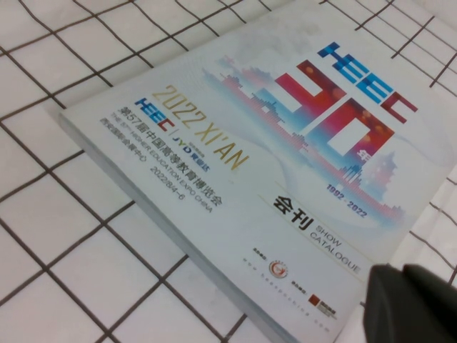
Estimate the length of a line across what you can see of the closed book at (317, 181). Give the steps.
Physical size ~ 21.5 cm
Edge pixels: (189, 53), (392, 256)
Apparent size = sqrt((392 - 189)**2 + (256 - 53)**2) = 287 px
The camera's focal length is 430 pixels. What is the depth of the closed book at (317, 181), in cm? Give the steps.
Depth = focal length * physical size / apparent size = 430 * 21.5 / 287 = 32.2 cm
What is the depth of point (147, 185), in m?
0.27
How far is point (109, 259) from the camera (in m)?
0.25
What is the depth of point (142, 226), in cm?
26.5
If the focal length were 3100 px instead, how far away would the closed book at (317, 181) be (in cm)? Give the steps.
Depth = focal length * physical size / apparent size = 3100 * 21.5 / 287 = 232.2 cm
